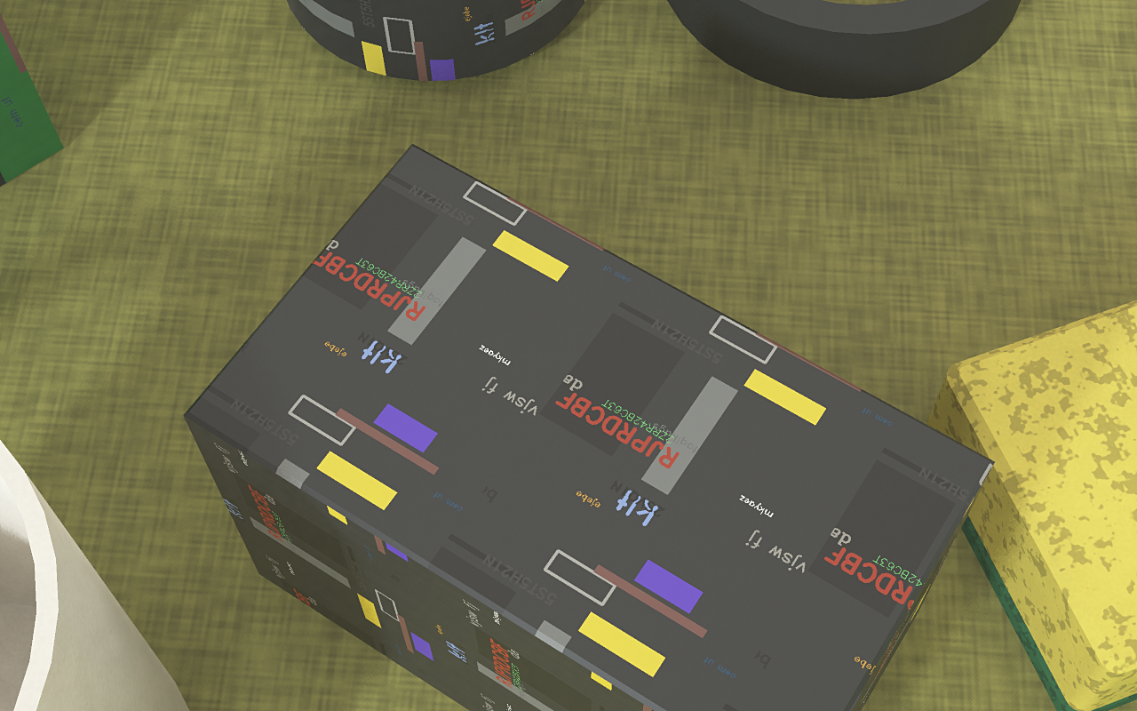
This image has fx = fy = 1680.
How far away does the box at <570, 472> sit from the point where this was shot?
a. 27 cm
b. 45 cm
c. 16 cm
Answer:
a. 27 cm
does point <837, 677> sit closer to the lens than point <427, 100> does
a. No
b. Yes
Answer:
b. Yes
Which one is farther, camera-wise: point <724, 494> or point <978, 517>?
a. point <724, 494>
b. point <978, 517>
Answer:
b. point <978, 517>
